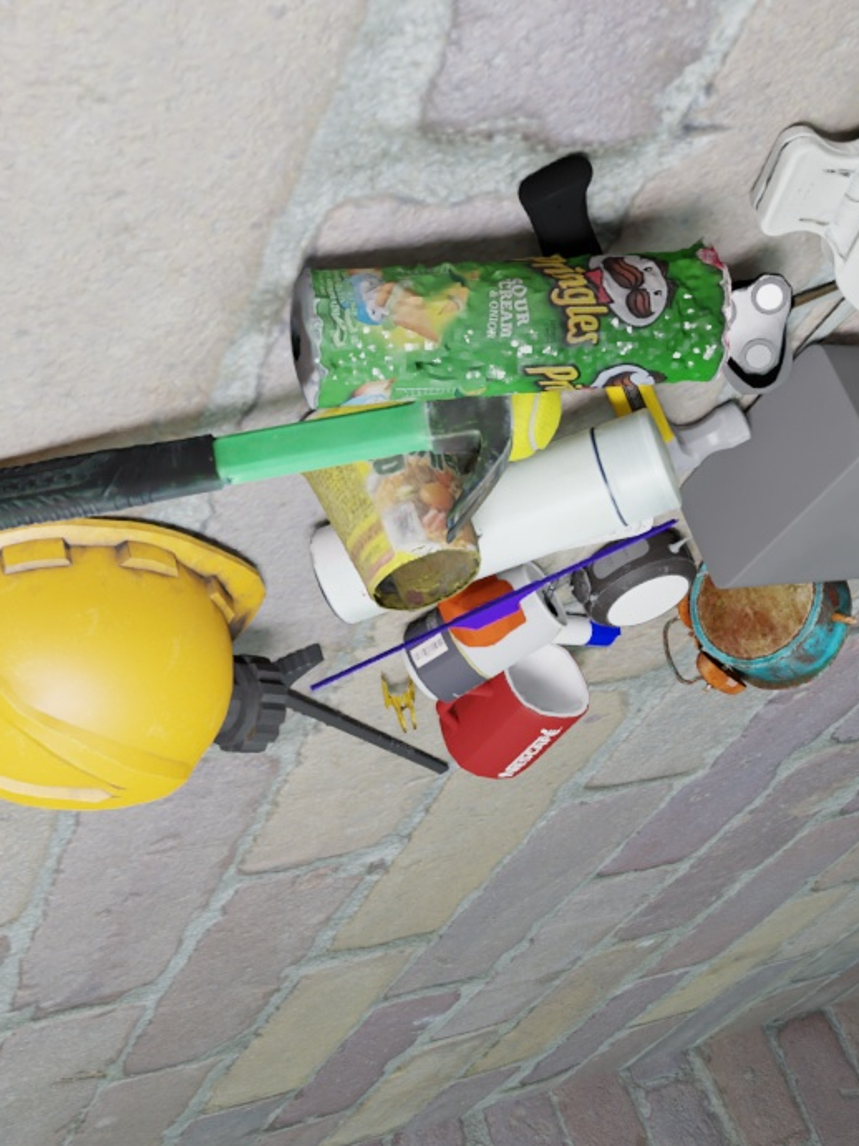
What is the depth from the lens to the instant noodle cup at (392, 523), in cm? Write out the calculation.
Edge pixels: (382, 460), (411, 611)
Physical size parallel to the image plane ≈ 9.0 cm
Apparent size = √((411 − 382)² + (611 − 460)²) = 154 px
Focal length ≈ 1520 px
Distance = focal length × physical size / apparent size = 1520 × 9.0 / 154 = 88.8 cm
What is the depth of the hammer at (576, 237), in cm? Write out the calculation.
Edge pixels: (531, 174), (703, 459)
Physical size parallel to the image plane ≈ 19.9 cm
Apparent size = √((703 − 531)² + (459 − 174)²) = 333 px
Distance = focal length × physical size / apparent size = 1520 × 19.9 / 333 = 90.8 cm
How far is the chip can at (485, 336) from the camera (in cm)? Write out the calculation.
Edge pixels: (293, 341), (727, 313)
Physical size parallel to the image plane ≈ 22.5 cm
Apparent size = √((727 − 293)² + (341 − 313)²) = 435 px
Distance = focal length × physical size / apparent size = 1520 × 22.5 / 435 = 78.6 cm
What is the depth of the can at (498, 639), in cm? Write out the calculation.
Edge pixels: (407, 672), (550, 590)
Physical size parallel to the image plane ≈ 12.1 cm
Apparent size = √((550 − 407)² + (672 − 590)²) = 165 px
Distance = focal length × physical size / apparent size = 1520 × 12.1 / 165 = 111.5 cm
